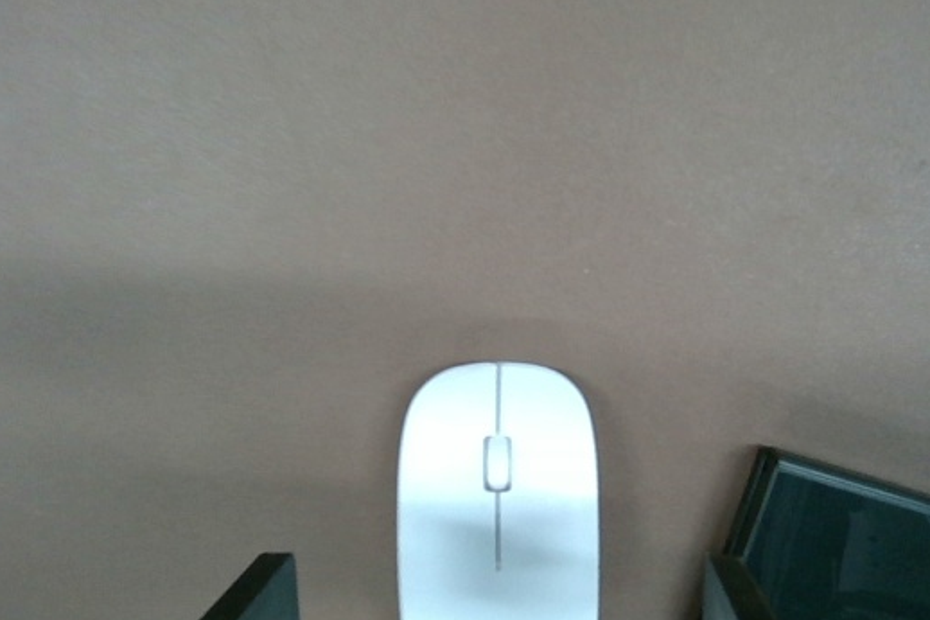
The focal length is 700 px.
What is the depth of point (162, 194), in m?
0.204
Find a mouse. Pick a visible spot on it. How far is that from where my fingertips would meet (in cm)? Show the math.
Where the fingertips would meet: at (502, 608), depth ≈ 16.4 cm
Mouse: at (498, 480), depth ≈ 18.7 cm
Ahead = object depth − fingertip depth = 18.7 − 16.4 = 2.3 cm
Right of the fingertips ≈ -0.3 cm
Down from the fingertips ≈ -2.6 cm
Total distance = √(ahead² + right² + down²) = √(2.3² + (-0.3)² + (-2.6)²) = 3.5 cm
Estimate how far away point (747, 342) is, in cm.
20.8
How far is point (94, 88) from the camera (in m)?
0.201
